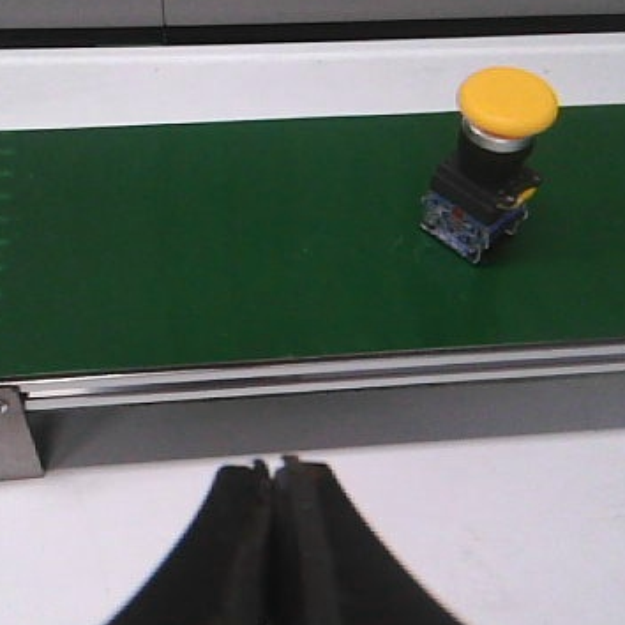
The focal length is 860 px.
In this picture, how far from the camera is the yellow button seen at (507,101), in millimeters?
327
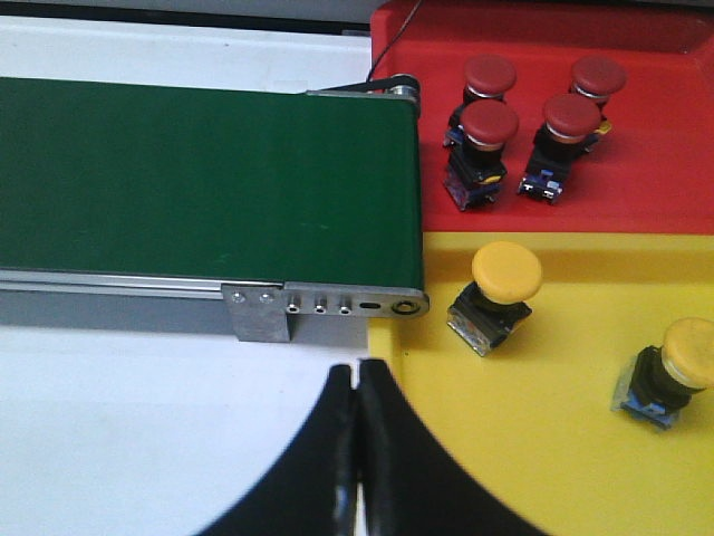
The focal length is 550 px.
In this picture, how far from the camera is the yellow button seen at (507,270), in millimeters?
294
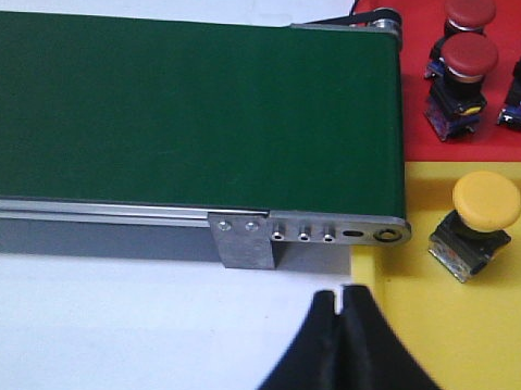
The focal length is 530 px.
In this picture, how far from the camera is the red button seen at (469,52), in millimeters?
358
